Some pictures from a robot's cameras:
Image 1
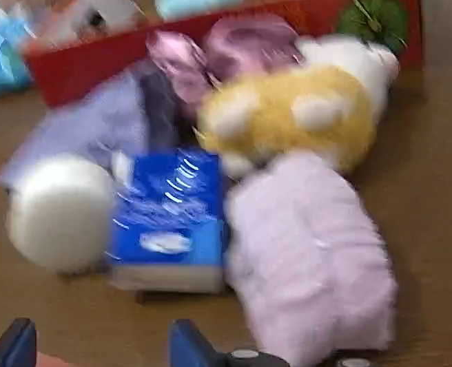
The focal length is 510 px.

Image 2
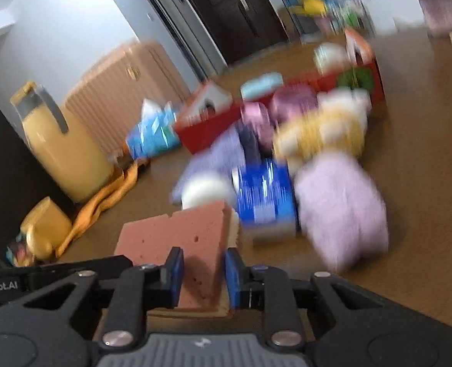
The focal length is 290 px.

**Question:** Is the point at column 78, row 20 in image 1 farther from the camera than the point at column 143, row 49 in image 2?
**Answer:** nope

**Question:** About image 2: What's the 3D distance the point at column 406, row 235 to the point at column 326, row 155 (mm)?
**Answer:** 108

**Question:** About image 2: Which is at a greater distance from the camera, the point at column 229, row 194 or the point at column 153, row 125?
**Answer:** point at column 153, row 125

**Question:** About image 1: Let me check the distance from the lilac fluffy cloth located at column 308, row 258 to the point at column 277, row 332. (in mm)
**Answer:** 31

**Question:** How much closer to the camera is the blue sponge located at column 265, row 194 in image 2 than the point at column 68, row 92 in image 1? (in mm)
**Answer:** 162

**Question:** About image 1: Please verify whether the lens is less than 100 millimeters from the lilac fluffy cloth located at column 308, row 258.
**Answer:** nope

